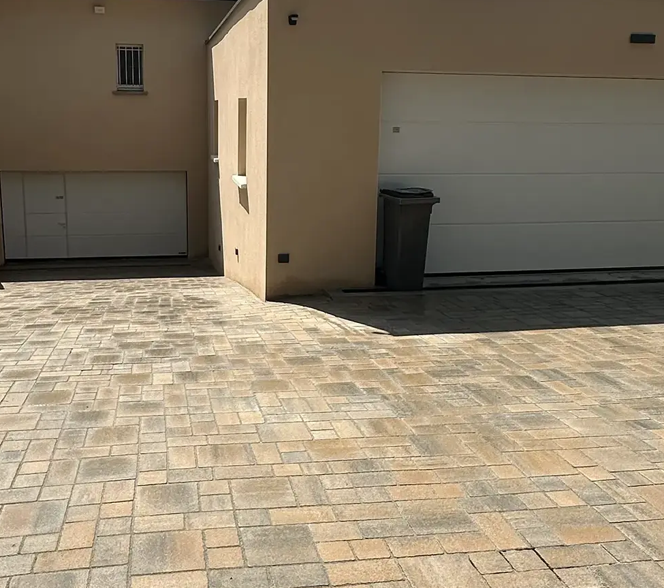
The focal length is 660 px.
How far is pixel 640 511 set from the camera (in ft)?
11.7

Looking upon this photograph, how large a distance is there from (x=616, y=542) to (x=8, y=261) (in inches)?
514

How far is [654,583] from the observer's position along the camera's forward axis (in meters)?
3.00

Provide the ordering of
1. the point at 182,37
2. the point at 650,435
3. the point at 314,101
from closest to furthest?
the point at 650,435, the point at 314,101, the point at 182,37

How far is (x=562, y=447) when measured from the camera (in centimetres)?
419

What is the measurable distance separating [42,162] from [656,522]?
12.7 metres

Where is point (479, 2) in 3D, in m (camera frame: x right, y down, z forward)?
(1.74, -3.46, 7.64)

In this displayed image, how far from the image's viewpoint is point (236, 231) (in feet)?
32.5

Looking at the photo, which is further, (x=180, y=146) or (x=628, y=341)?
(x=180, y=146)

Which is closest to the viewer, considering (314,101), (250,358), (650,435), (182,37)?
(650,435)

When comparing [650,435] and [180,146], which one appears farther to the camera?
[180,146]

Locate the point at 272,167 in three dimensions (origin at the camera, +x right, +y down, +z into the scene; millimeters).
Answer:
(-700, -1479, 7525)

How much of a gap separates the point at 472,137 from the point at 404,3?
1.90 m

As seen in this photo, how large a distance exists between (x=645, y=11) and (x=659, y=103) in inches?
49.8

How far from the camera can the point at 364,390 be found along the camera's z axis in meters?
5.01

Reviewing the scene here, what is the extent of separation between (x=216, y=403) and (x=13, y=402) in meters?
1.41

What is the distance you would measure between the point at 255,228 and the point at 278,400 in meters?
4.03

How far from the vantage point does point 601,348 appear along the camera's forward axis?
6.16 metres

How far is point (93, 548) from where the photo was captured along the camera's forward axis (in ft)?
9.91

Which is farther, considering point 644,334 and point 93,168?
point 93,168

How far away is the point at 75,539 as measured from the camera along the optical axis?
3076 millimetres

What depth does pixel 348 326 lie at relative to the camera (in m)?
6.72

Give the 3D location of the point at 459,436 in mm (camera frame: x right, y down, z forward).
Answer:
(783, 870, 4293)
